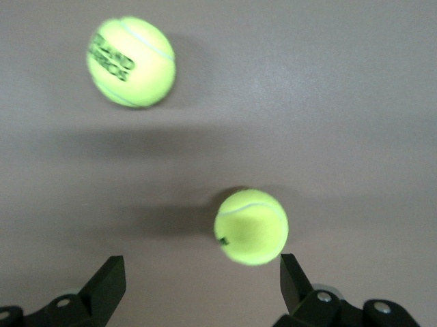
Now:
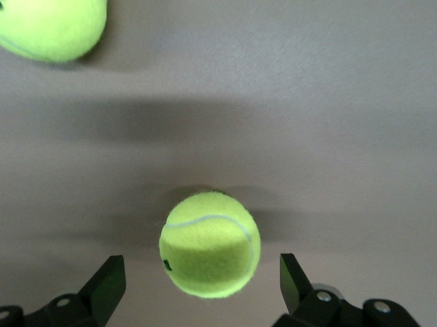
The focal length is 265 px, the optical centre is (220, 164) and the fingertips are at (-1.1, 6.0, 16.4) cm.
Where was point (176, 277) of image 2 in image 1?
[230, 250]
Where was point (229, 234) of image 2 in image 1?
[267, 216]
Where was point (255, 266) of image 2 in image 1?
[284, 240]
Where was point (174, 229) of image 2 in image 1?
[227, 215]
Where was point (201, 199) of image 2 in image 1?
[244, 193]
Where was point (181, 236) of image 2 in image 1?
[233, 219]
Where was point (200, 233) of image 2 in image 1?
[247, 216]
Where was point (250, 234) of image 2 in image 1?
[281, 216]
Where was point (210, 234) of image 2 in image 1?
[253, 216]
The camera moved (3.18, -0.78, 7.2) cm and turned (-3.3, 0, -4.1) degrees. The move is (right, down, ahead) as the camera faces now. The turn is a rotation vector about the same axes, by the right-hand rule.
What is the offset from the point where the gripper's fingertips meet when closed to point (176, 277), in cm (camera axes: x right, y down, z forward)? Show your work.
Match in image 1: (230, 250)
Lens distortion: small
Corrected for the turn = (230, 250) rotated by (3.3, 0, 4.1) degrees = (224, 234)
Disparity in x = 224 - 176 = 48 px
Pixels from centre = 224 - 220 = 4 px
Depth = (focal length × move right - pixels from centre × move ahead) / disparity = (265 × 3.18 - 4 × 7.2) / 48 = (842.7 - 28.8) / 48 = 813.9 / 48 = 17.0 cm
Right of the camera = (x - centre x) × depth / focal length = (176 - 220) × 17.0 / 265 = -2.8 cm
Down from the camera = (y - centre y) × depth / focal length = (277 - 164) × 17.0 / 265 = 7.2 cm
Offset = (right, down, depth) - fingertips = (-2.8, 7.2, 17.0) - (-1.1, 6.0, 16.4) = (-1.7, 1.2, 0.6) cm
If I closed now, would that point be between the fingertips? maybe
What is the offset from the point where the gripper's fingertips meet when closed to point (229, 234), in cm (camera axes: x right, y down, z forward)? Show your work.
Match in image 1: (267, 216)
Lens distortion: small
Corrected for the turn = (267, 216) rotated by (3.3, 0, 4.1) degrees = (263, 204)
Disparity in x = 263 - 229 = 34 px
Pixels from centre = 263 - 220 = 43 px
Depth = (focal length × move right - pixels from centre × move ahead) / disparity = (265 × 3.18 - 43 × 7.2) / 34 = (842.7 - 309.6) / 34 = 533.1 / 34 = 15.7 cm
Right of the camera = (x - centre x) × depth / focal length = (229 - 220) × 15.7 / 265 = 0.5 cm
Down from the camera = (y - centre y) × depth / focal length = (234 - 164) × 15.7 / 265 = 4.1 cm
Offset = (right, down, depth) - fingertips = (0.5, 4.1, 15.7) - (-1.1, 6.0, 16.4) = (1.6, -1.9, -0.7) cm
If I closed now, would that point be between the fingertips? no
